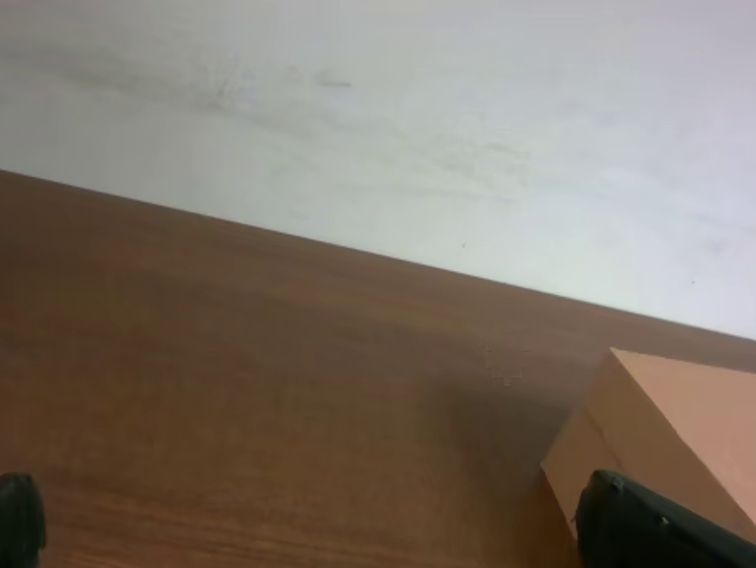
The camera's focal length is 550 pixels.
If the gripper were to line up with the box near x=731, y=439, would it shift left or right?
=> Right
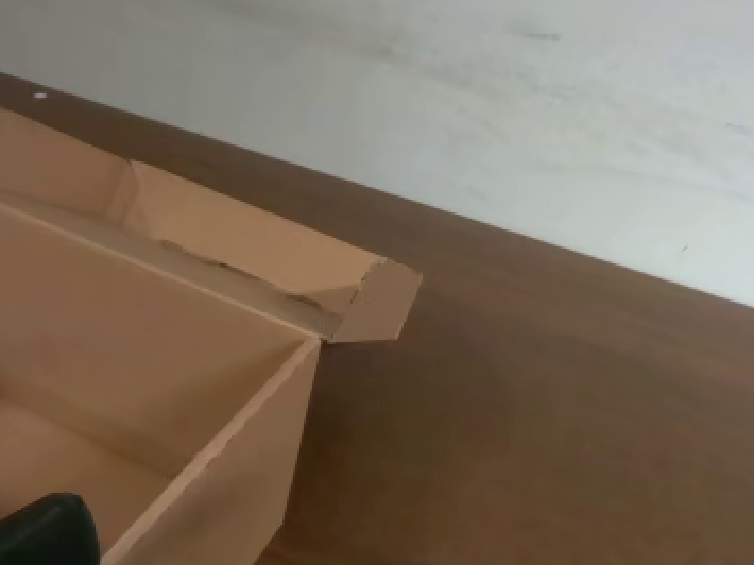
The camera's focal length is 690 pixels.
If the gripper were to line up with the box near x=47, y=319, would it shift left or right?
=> Left
